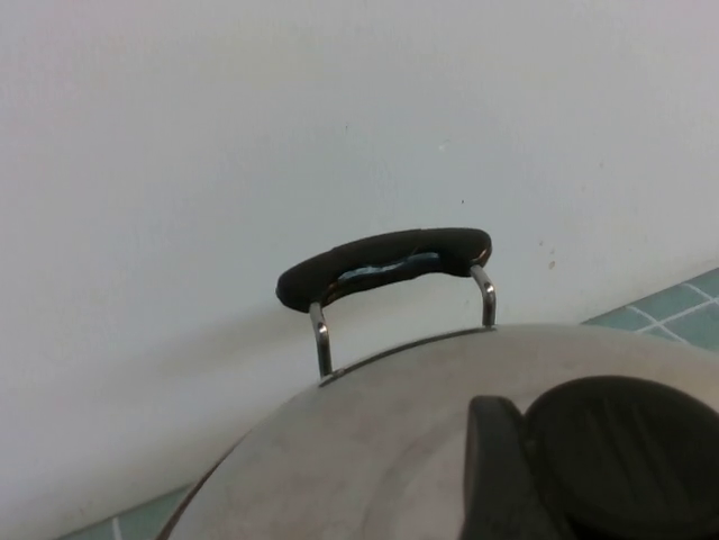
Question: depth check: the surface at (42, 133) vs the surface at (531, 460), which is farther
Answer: surface at (42, 133)

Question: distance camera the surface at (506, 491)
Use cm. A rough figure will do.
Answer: 8

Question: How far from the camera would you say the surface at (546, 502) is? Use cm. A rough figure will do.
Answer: 8

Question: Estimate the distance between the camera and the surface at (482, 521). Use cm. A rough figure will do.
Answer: 8

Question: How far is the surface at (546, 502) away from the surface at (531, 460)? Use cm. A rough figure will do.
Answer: 1

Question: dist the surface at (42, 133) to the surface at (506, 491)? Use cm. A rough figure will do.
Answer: 25

